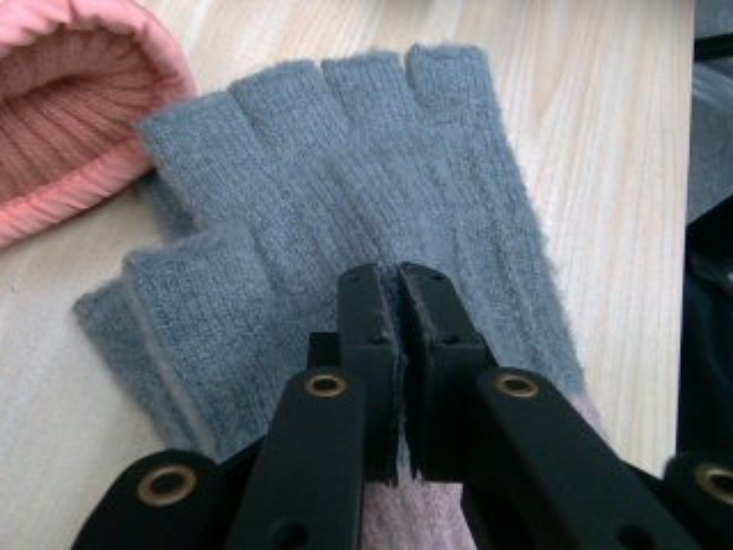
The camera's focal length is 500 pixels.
How far into the scene is pixel (713, 248), counting from the camera, in mm?
Answer:
418
Roughly how far is the grey glove near (319, 195) from pixel (326, 221) in the actual scene, in mm? Don't guess: give "none" if it isn't shown.
Answer:
8
Distance, pixel (534, 81) to pixel (511, 305), in mm?
Answer:
110
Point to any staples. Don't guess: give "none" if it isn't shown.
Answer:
none
